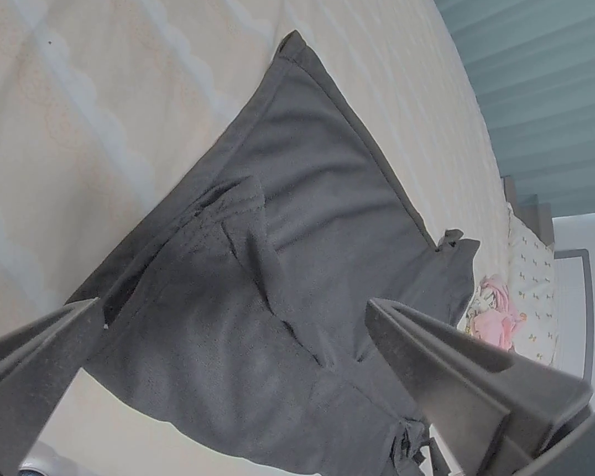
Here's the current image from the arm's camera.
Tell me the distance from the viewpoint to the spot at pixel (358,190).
28.7 centimetres
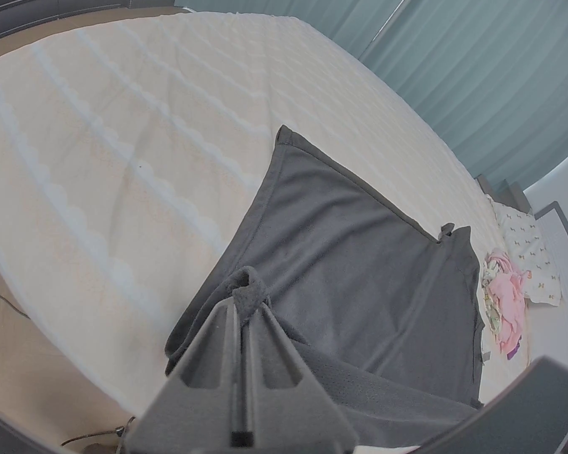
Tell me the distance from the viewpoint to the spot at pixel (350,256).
26.1 centimetres
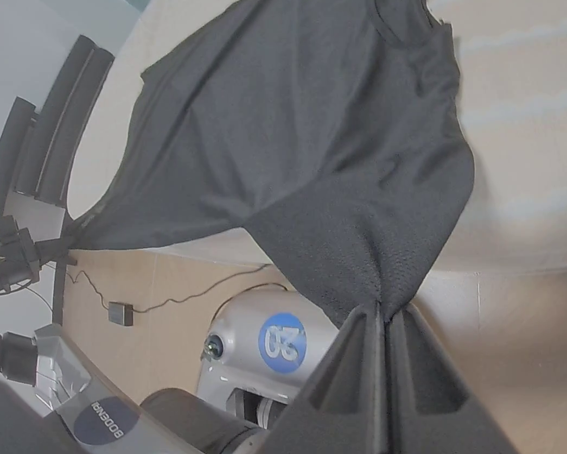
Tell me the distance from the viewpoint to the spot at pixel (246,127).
32.9 centimetres
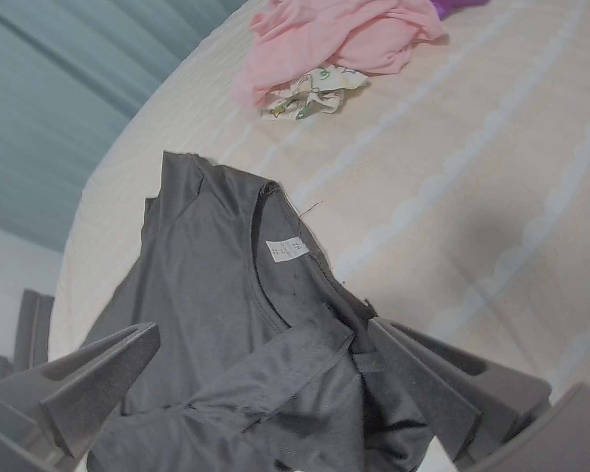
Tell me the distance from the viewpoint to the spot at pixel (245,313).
20.2 centimetres
